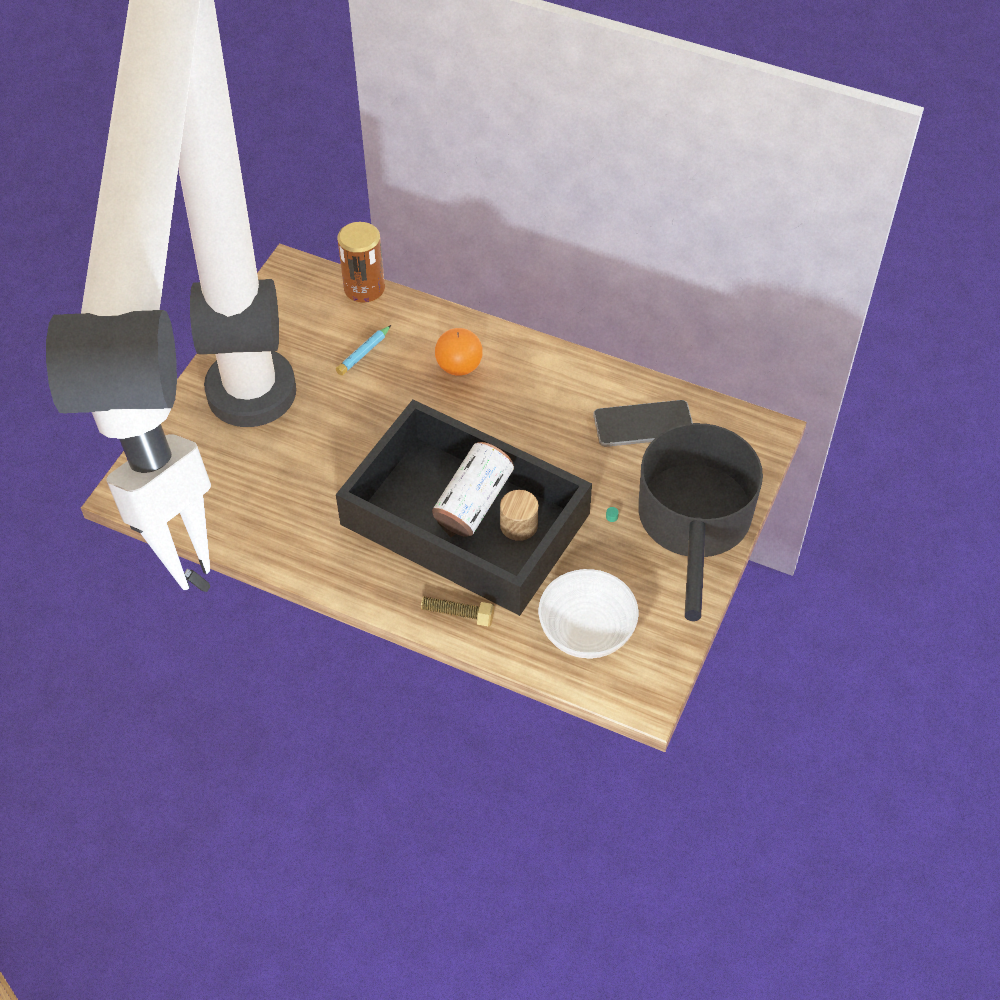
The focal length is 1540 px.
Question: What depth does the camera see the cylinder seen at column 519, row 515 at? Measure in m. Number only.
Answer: 2.16

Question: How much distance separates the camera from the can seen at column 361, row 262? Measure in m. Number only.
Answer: 2.38

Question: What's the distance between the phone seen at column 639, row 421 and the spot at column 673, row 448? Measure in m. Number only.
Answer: 0.10

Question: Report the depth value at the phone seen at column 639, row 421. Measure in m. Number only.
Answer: 2.31

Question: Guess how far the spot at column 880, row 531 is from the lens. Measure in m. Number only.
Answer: 3.25

